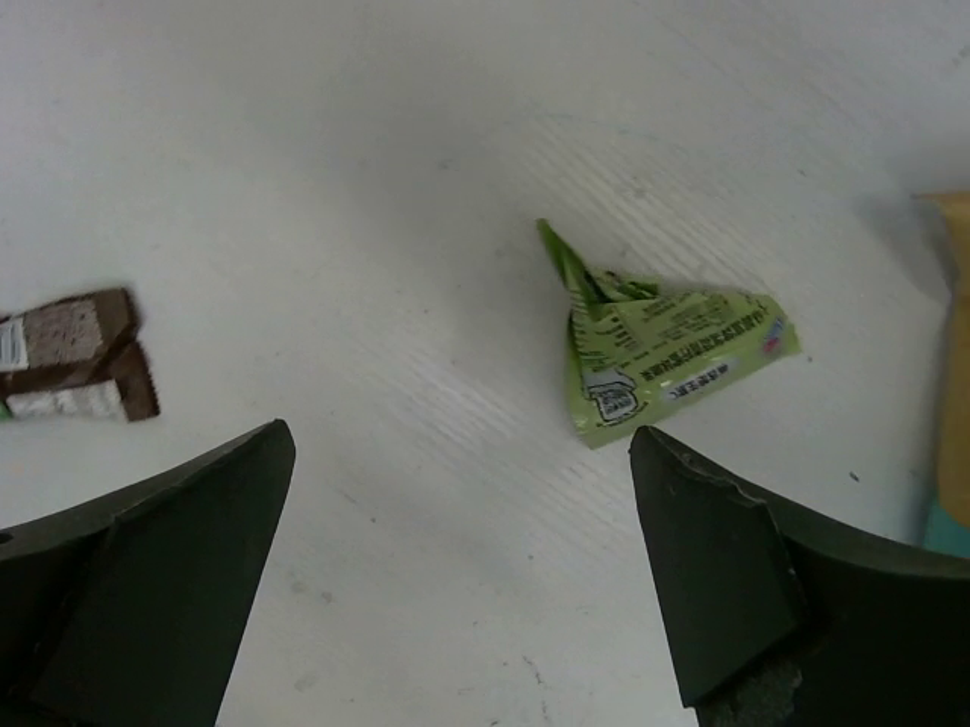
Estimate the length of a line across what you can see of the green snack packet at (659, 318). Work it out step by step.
Physical size ≈ 7.2 cm
Edge pixels: (567, 334), (772, 299)
Apparent size = sqrt((772 - 567)^2 + (334 - 299)^2) = 208 px
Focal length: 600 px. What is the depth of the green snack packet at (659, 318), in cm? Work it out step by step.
Distance from the camera = focal length * physical size / apparent size = 600 * 7.2 / 208 = 20.8 cm
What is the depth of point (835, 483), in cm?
23.3
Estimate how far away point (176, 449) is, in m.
0.276
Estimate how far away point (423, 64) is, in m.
0.223
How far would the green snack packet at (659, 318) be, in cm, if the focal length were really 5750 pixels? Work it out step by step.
Distance from the camera = focal length * physical size / apparent size = 5750 * 7.2 / 208 = 199.0 cm
